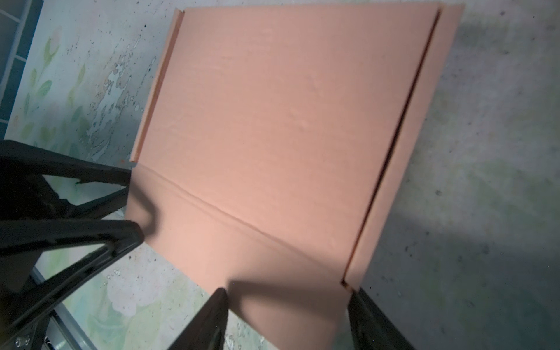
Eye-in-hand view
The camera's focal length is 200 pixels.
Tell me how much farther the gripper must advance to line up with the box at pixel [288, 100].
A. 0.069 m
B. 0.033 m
B. 0.033 m
